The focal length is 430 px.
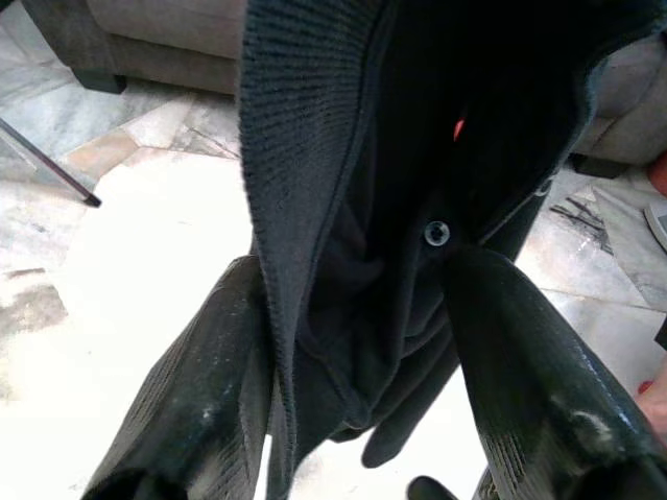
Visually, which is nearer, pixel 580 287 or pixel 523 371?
pixel 523 371

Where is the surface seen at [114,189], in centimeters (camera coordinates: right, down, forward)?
(-55.7, -15.4, 106.9)

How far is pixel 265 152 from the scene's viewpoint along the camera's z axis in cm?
6.2

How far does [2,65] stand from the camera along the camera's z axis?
1324mm

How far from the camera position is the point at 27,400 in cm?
77.2

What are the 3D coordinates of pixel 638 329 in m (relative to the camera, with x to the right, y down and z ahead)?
(0.744, 0.194, 1.014)

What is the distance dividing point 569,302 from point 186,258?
3.080 feet

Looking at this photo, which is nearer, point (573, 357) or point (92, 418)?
point (573, 357)

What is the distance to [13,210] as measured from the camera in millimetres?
1008

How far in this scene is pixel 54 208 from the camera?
1022 mm

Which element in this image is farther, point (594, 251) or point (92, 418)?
point (594, 251)

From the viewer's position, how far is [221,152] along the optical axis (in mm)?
1178

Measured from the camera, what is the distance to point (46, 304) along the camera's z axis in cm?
88.0

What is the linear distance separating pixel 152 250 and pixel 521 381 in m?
1.017

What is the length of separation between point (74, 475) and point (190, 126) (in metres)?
0.906

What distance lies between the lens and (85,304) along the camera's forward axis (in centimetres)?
88.7

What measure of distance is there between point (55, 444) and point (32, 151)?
610 millimetres

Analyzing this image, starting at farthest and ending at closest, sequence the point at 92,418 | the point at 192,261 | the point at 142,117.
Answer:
the point at 142,117 > the point at 192,261 > the point at 92,418

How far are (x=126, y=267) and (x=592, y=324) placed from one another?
1.102 m

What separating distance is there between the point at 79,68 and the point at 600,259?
5.156 ft

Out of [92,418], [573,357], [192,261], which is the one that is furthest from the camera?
[192,261]

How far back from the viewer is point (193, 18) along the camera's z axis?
1.013 meters

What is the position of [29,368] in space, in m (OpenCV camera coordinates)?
(-0.581, 0.228, 0.804)
